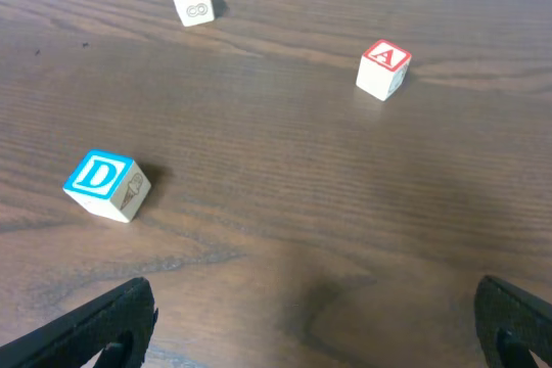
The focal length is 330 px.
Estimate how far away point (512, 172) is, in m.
0.245
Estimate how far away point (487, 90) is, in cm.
29.0
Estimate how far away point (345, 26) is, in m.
0.328
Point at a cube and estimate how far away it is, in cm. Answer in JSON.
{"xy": [108, 185], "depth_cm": 18.9}
